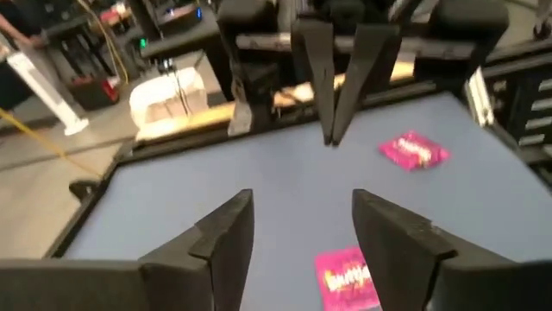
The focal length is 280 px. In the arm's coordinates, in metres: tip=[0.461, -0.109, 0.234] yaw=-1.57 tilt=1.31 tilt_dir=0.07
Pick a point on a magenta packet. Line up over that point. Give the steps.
Magenta packet: at (410, 150)
Going straight down, the gripper lands: below the picture
Error right in the picture ~ 0.147 m
Error up in the picture ~ 0.283 m
Picture right, in the arm's axes = (cos(yaw), sin(yaw)) = (cos(-1.57), sin(-1.57)) = (0.001, -1.000)
Picture up, in the arm's axes = (-sin(yaw), cos(yaw)) = (1.000, 0.001)
Move = error right * picture right + error up * picture up = 0.147 * (0.001, -1.000) + 0.283 * (1.000, 0.001) = (0.283, -0.147) m
Goal = tip + move = (0.461, -0.109) + (0.283, -0.147) = (0.744, -0.256) m
Length of the move = sqrt(0.283**2 + (-0.147)**2) = 0.319 m
Lined up already (within 0.02 m)? 0.319 >= 0.02, so no
